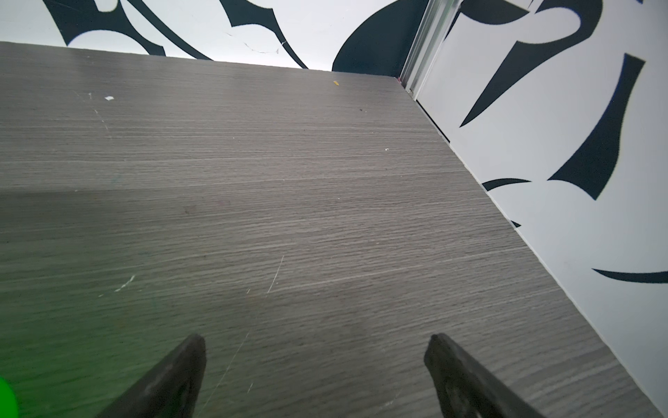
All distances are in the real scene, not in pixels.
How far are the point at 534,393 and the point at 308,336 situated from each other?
0.496ft

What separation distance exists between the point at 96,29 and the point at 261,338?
449 mm

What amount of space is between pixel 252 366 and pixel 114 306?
0.293 ft

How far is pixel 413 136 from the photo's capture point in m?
0.32

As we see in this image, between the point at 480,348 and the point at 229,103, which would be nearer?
the point at 480,348

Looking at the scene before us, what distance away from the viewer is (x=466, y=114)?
0.35 metres

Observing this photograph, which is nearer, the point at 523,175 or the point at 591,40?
the point at 591,40

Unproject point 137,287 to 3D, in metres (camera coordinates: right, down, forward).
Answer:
(-0.117, 0.045, 0.147)

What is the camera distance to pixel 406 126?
0.33 meters

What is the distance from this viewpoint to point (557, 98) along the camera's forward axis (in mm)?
253

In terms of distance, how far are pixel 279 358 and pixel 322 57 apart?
423 mm

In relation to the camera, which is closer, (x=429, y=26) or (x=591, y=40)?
(x=591, y=40)

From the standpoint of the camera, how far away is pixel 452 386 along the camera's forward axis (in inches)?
3.06

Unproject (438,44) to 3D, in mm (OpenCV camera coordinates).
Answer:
(190, -258, 390)

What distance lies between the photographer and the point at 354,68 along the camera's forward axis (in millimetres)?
427

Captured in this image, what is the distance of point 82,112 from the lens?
0.23 meters

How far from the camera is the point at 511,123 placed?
298 mm
